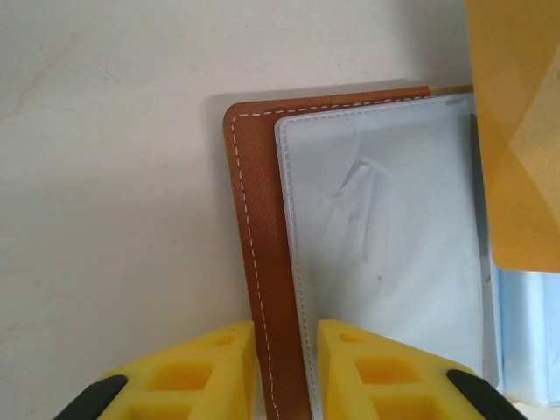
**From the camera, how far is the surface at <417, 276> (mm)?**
101 millimetres

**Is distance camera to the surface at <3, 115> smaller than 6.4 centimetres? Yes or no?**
No

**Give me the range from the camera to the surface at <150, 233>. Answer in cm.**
9.3 centimetres

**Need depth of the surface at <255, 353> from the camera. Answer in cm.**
9.1 centimetres

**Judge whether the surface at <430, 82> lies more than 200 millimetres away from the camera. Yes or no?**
No

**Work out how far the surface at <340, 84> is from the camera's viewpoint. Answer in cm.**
9.9 centimetres

